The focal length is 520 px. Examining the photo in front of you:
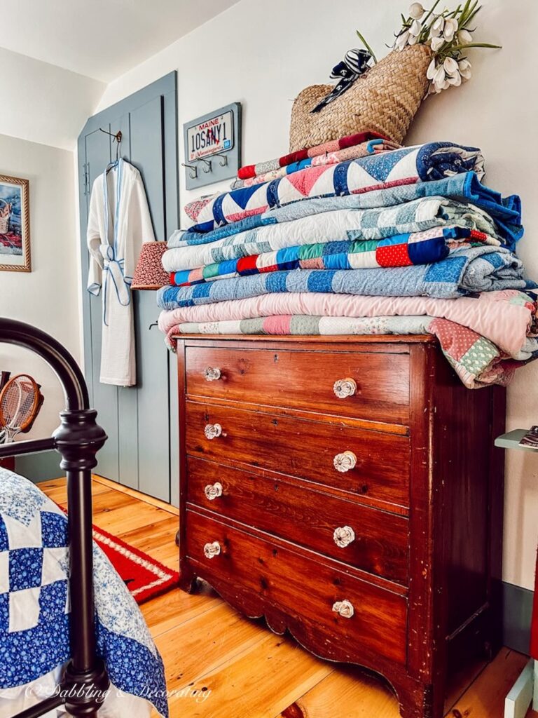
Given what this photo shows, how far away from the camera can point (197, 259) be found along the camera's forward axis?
183 cm

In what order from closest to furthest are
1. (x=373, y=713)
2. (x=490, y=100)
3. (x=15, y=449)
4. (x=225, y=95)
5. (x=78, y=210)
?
1. (x=15, y=449)
2. (x=373, y=713)
3. (x=490, y=100)
4. (x=225, y=95)
5. (x=78, y=210)

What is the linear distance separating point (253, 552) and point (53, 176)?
284 centimetres

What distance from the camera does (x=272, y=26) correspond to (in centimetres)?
219

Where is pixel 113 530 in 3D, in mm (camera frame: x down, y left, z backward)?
(832, 754, -2535)

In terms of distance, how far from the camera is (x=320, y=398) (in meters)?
1.44

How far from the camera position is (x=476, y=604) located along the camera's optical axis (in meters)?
1.46

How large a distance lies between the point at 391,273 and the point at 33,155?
2888 mm

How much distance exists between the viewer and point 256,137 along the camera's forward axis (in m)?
2.30

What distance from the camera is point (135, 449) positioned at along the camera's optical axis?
10.1ft

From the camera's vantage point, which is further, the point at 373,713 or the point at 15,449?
the point at 373,713

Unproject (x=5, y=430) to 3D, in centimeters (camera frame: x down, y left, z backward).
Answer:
(33, 123, -243)

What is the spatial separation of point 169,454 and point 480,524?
69.7 inches

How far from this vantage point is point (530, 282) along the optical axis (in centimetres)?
146

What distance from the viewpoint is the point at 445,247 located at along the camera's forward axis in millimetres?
1207

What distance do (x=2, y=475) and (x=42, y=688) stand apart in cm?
36

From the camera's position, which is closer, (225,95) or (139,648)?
(139,648)

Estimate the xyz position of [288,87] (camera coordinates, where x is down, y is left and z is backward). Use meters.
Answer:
(-1.11, -0.08, -2.14)

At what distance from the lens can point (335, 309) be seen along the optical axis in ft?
4.59

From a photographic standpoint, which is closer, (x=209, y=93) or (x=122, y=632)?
(x=122, y=632)

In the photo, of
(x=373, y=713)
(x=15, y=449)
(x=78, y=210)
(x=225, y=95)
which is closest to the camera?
(x=15, y=449)

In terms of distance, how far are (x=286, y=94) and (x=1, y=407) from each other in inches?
80.0

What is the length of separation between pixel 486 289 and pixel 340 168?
524mm
